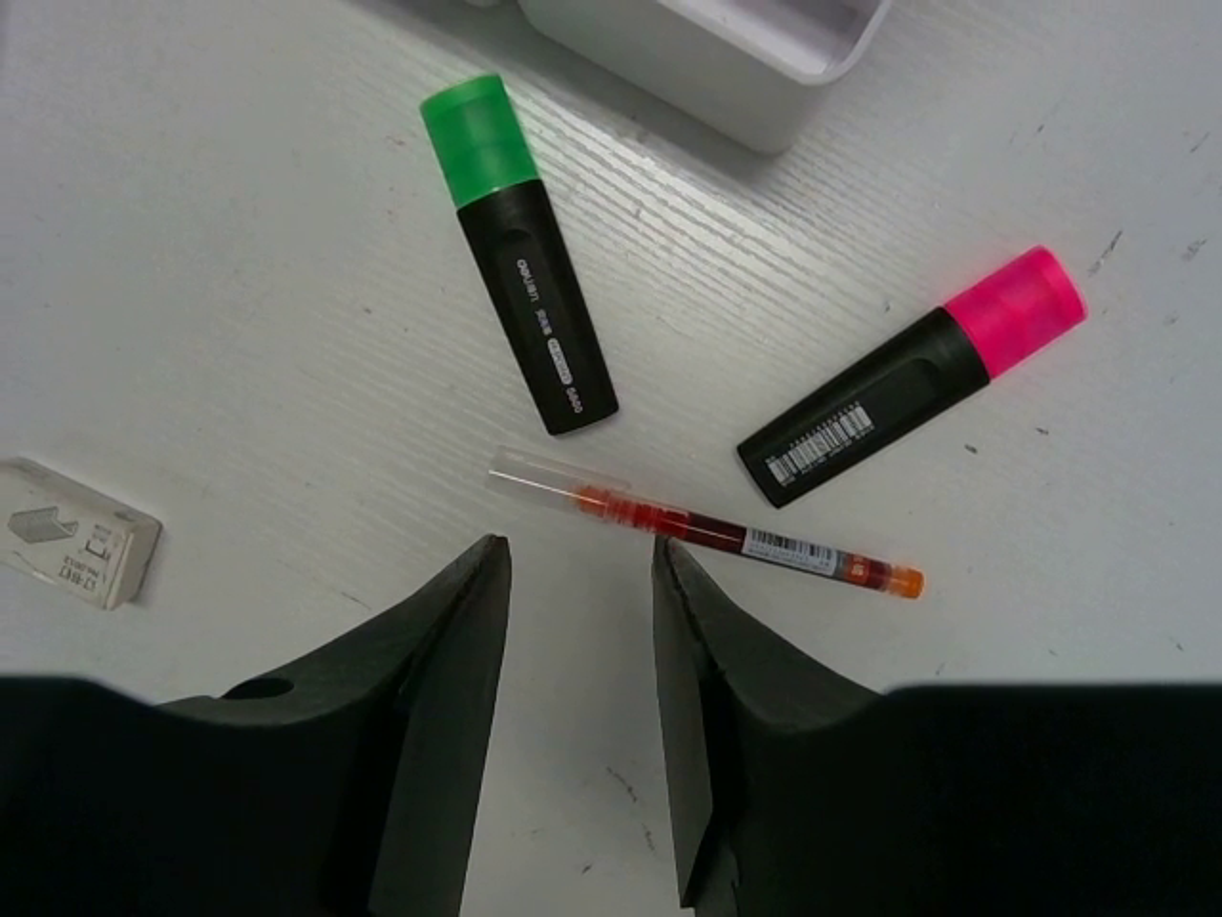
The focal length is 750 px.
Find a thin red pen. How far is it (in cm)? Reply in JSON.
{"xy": [709, 528], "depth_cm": 23.7}
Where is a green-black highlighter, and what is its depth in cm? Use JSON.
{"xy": [520, 335], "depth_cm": 22.7}
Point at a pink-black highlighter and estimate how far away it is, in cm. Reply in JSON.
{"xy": [911, 379], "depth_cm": 21.8}
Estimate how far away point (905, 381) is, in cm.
21.9
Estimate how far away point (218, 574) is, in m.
0.26
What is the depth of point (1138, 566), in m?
0.24
